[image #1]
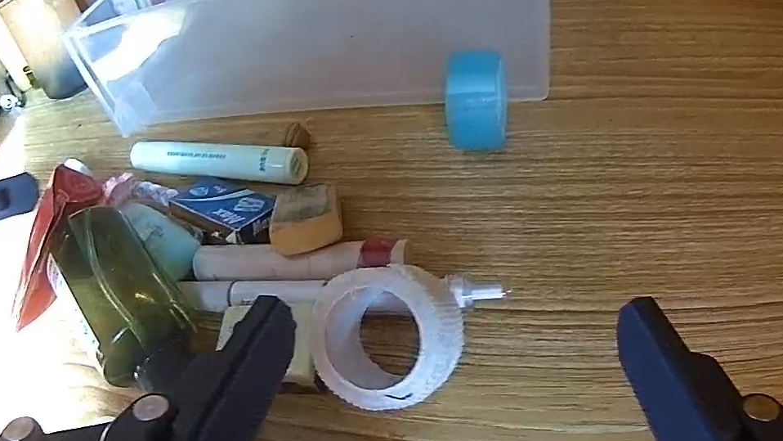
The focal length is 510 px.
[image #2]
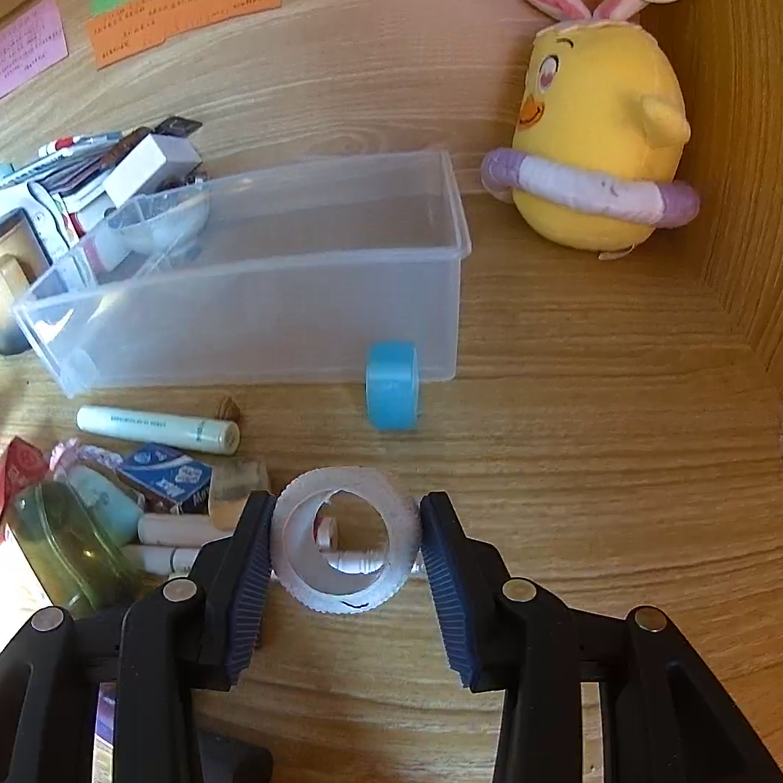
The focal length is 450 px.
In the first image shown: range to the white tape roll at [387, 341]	151 mm.
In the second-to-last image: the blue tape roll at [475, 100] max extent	38 mm.
